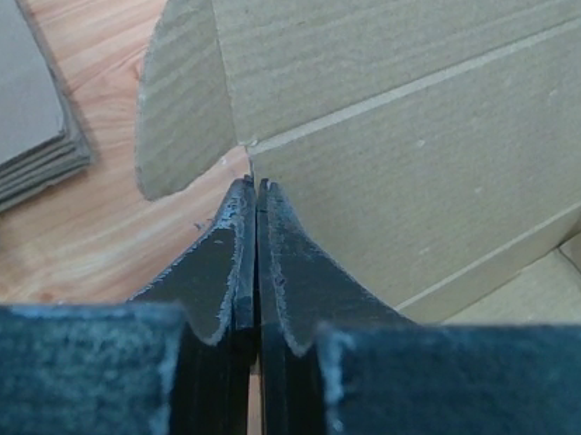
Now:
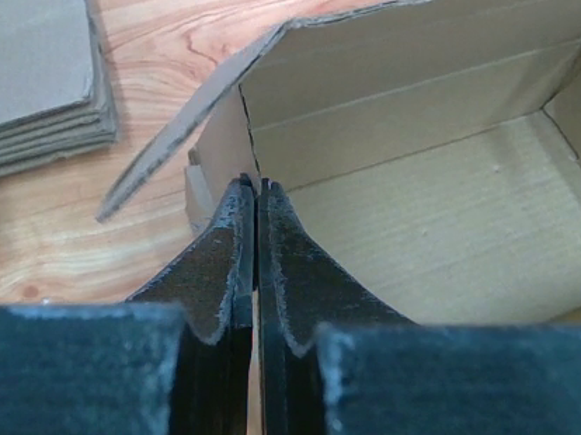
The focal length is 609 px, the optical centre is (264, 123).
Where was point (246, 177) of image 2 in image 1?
on the gripper
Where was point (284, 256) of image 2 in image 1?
on the gripper
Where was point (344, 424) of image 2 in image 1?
on the gripper
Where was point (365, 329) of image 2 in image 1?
on the gripper
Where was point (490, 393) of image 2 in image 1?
on the gripper
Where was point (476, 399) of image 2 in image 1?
on the gripper
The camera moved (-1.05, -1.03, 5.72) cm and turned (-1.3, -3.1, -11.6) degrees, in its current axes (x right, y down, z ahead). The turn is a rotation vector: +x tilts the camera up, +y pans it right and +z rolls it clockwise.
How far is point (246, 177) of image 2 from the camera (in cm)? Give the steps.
Match in image 1: it moves with the camera, so can't triangulate
Estimated depth ≈ 14.5 cm
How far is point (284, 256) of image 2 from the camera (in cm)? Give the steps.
Match in image 1: it moves with the camera, so can't triangulate
Estimated depth ≈ 9.6 cm
